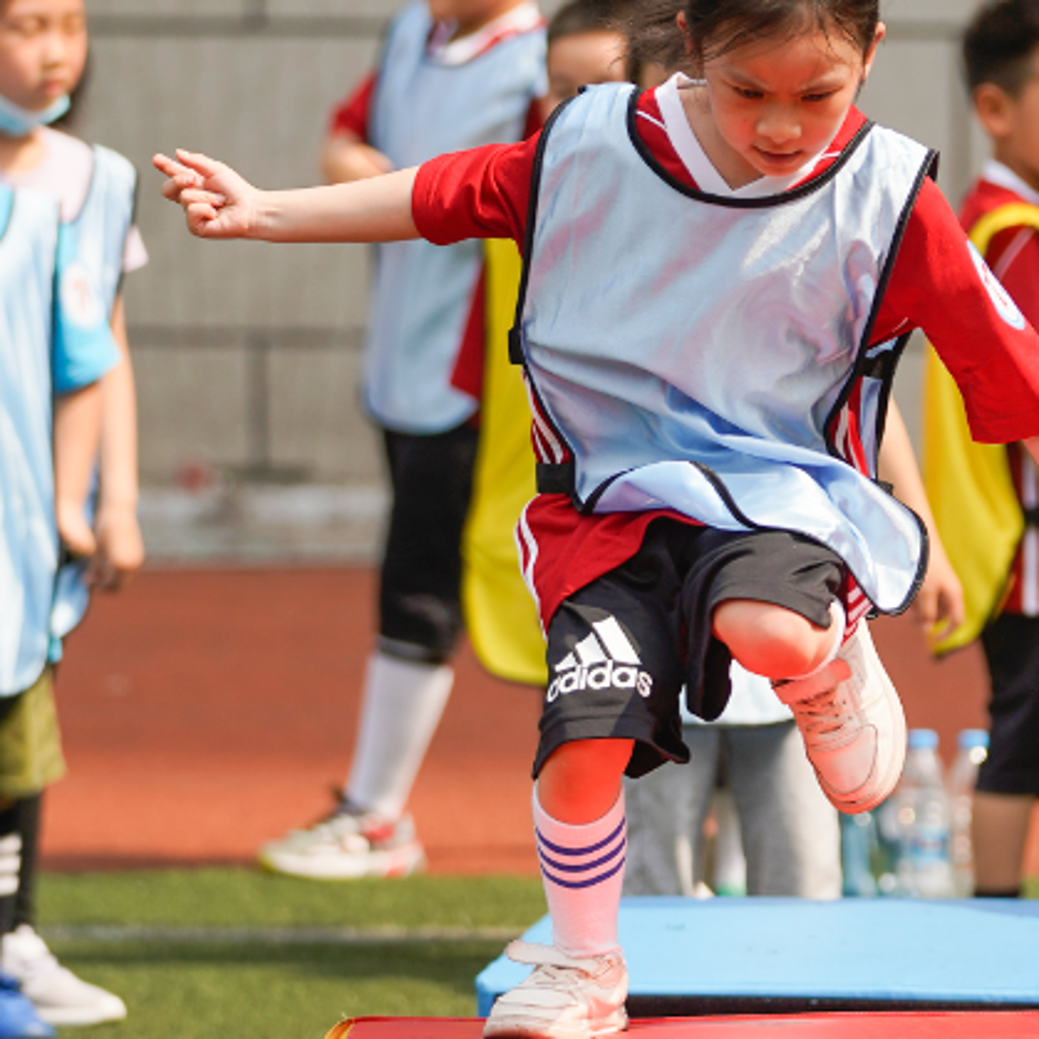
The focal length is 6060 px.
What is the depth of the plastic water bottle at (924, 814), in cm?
1111.7
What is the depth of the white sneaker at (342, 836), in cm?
1182.8
